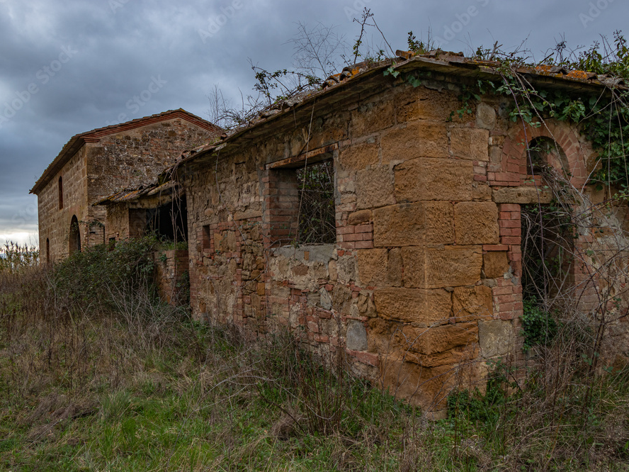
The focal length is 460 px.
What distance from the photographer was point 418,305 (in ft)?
12.4

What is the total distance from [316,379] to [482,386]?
1405 millimetres

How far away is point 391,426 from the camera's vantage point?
353cm

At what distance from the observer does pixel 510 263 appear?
4.14m

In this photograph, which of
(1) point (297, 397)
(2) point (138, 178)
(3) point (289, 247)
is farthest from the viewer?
(2) point (138, 178)

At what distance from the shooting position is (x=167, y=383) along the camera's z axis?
15.3 ft

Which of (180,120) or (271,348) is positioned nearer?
(271,348)

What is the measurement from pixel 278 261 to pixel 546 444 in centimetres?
334

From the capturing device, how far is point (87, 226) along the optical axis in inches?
496

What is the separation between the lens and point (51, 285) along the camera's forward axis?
7829mm

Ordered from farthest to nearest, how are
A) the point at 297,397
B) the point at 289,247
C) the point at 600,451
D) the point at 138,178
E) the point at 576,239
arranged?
the point at 138,178, the point at 289,247, the point at 576,239, the point at 297,397, the point at 600,451

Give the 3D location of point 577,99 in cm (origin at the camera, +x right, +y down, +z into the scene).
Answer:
(250, -129, 442)

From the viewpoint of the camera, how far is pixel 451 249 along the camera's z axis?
3.85 metres

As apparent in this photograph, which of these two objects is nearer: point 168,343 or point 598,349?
point 598,349

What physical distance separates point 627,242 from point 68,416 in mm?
5648

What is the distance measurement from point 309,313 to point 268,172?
180cm

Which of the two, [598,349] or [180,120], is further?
[180,120]

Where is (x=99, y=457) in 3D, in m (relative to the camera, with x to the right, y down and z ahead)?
(-1.54, 1.59, 3.32)

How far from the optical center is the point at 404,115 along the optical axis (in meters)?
3.94

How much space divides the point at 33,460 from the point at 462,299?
345cm

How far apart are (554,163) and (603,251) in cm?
103

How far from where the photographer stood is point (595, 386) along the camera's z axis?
3.74 m

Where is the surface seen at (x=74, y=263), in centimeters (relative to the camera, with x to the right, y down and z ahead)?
(-519, 60, 998)
